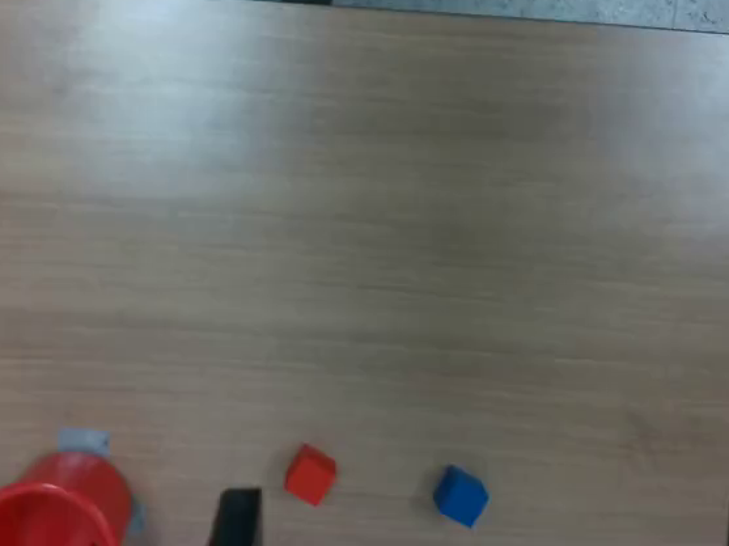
Prompt: Range to the blue cube at pixel (460, 496)?
Response: 528 millimetres

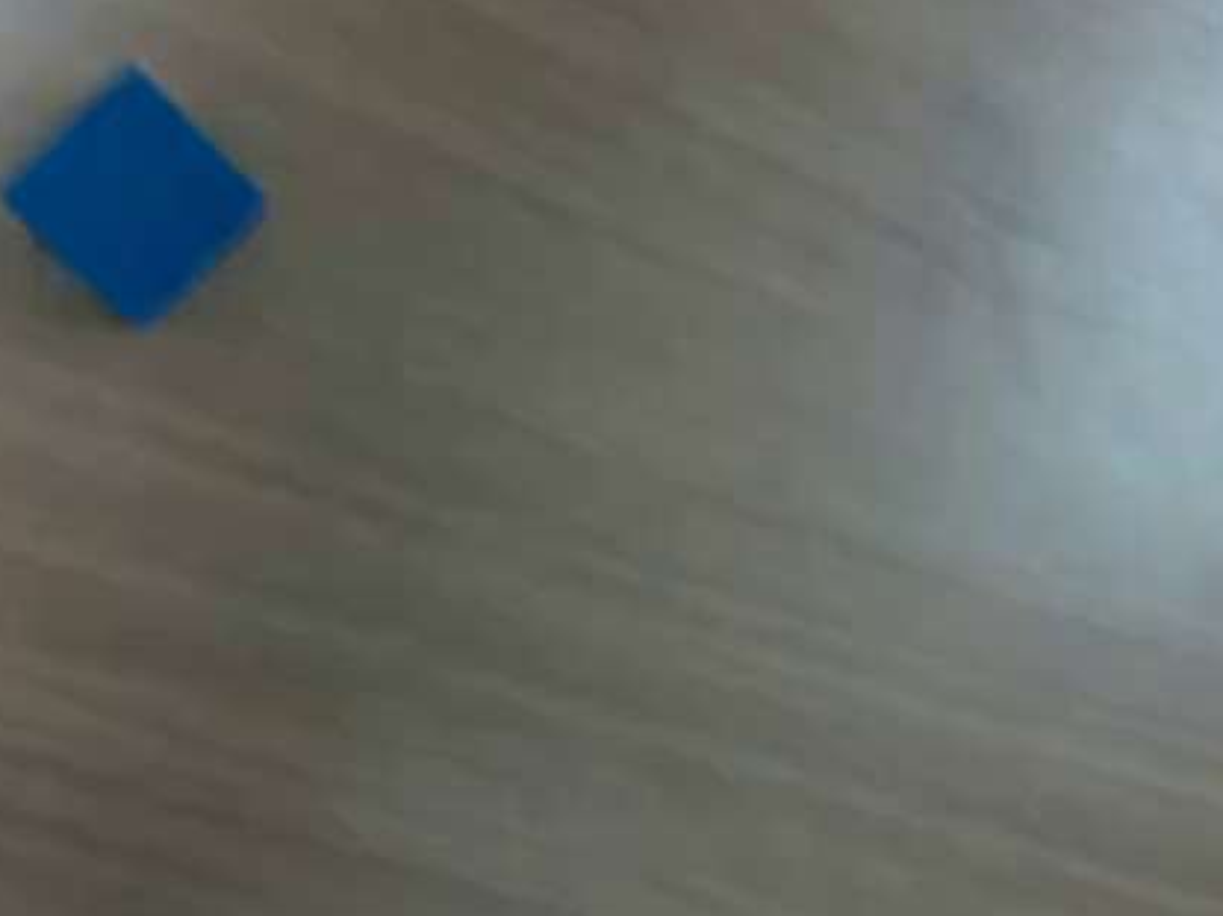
Prompt: Range to the blue cube at pixel (128, 195)?
Response: 239 millimetres

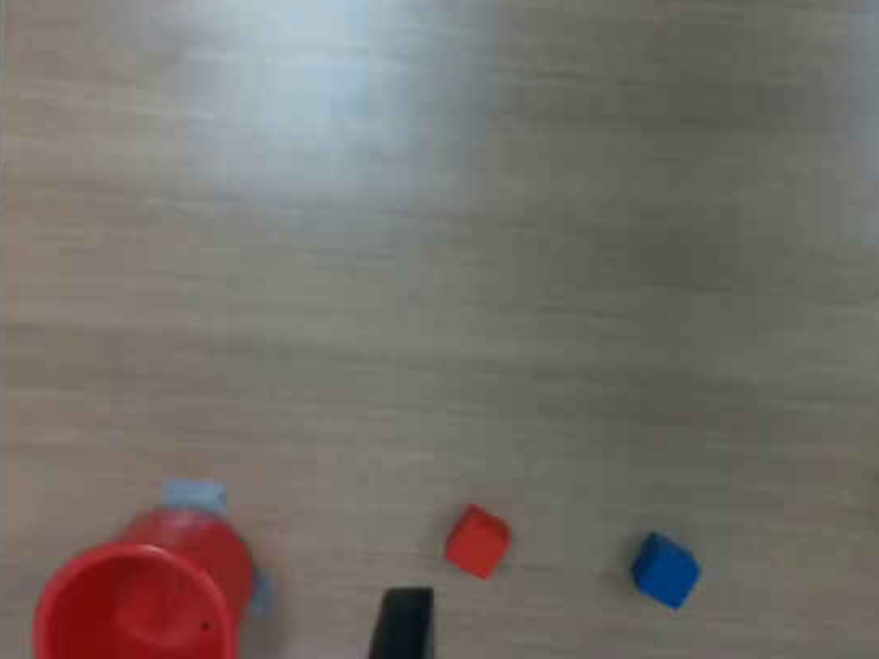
Prompt: Range to the small red cube at pixel (476, 544)?
Response: 519 millimetres

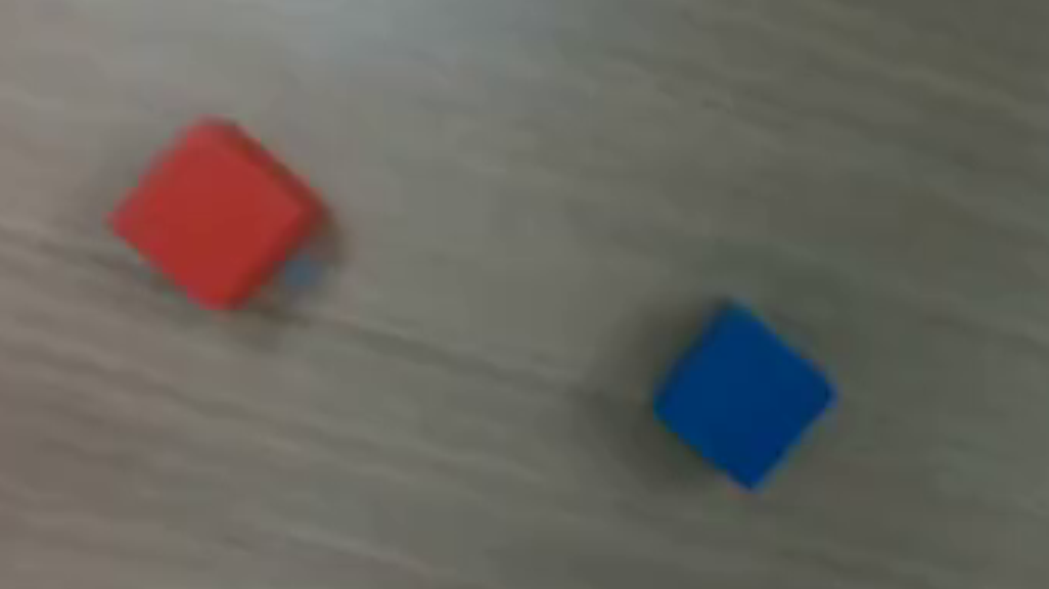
Prompt: Range to the blue cube at pixel (740, 397)?
Response: 344 millimetres

